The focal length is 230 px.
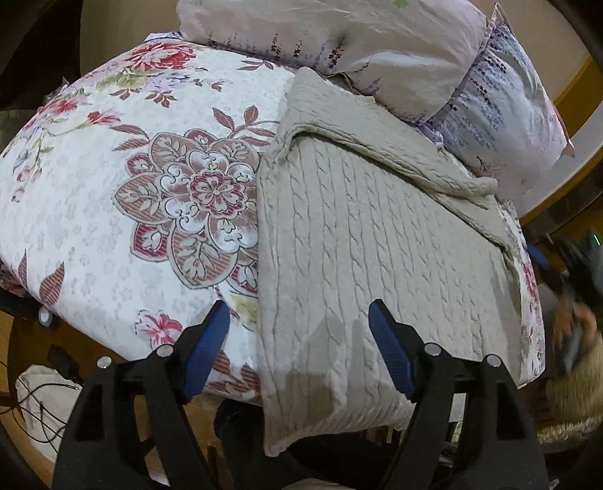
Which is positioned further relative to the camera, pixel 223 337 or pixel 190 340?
pixel 223 337

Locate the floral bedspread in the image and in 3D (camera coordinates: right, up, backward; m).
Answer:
[113, 196], at (-0.120, 0.033, -0.110)

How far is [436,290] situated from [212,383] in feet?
0.628

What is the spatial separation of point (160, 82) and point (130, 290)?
0.811ft

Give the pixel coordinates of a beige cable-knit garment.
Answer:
(377, 256)

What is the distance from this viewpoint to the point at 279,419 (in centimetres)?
9.7

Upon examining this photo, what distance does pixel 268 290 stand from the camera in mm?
119

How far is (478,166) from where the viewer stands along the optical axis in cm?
42.5

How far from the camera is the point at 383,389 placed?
4.72 inches

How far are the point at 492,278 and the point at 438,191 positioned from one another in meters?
0.161

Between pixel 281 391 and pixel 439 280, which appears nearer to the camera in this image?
pixel 281 391

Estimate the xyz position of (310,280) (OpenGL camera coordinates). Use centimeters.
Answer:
(0.5, -1.9, -13.6)

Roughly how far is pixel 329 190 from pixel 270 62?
0.940 ft

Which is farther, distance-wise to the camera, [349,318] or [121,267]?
[349,318]

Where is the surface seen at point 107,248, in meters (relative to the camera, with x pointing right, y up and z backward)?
(-0.110, -0.001, -0.098)

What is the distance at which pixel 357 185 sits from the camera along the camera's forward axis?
0.648 ft

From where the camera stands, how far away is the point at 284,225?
141mm

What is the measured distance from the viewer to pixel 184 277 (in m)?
0.113

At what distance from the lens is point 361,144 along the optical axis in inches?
8.36
